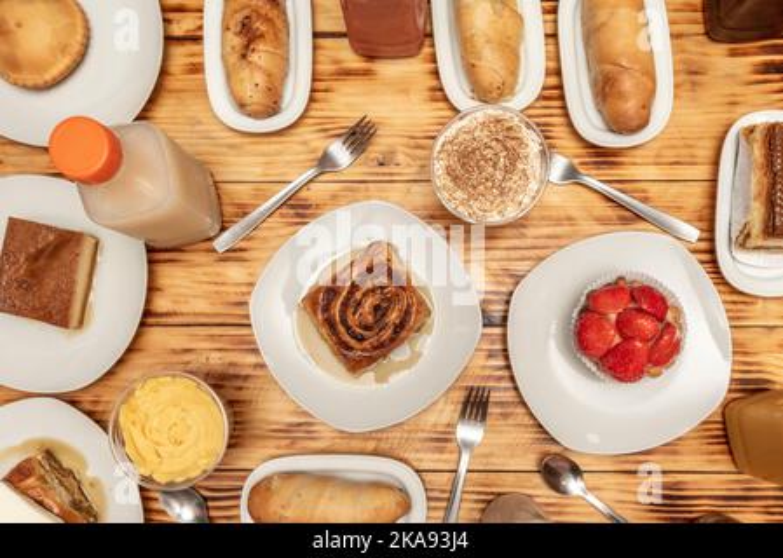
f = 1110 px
(1) Can I get the width of the white oval plate seen at 304,274? Answer in inches. A rough figure will do. Digits only.
Solution: 8
(2) Need to know how long the metal fork seen at 323,164 is before moving on. Answer in inches. A rough figure will do. Digits only.
Solution: 7
(3) Longest side of the white rectangular dish seen at 349,473 — how long? Answer in inches. A rough figure will do. Digits only.
Solution: 6
(4) Grasp planning: width of the golfeado cinnamon roll seen at 367,307? Answer in inches. A rough figure will do. Digits only.
Solution: 4
(5) What's the real length of the bread roll seen at 325,501, longest dimension? Answer in inches. A rough figure will do. Digits only.
Solution: 5
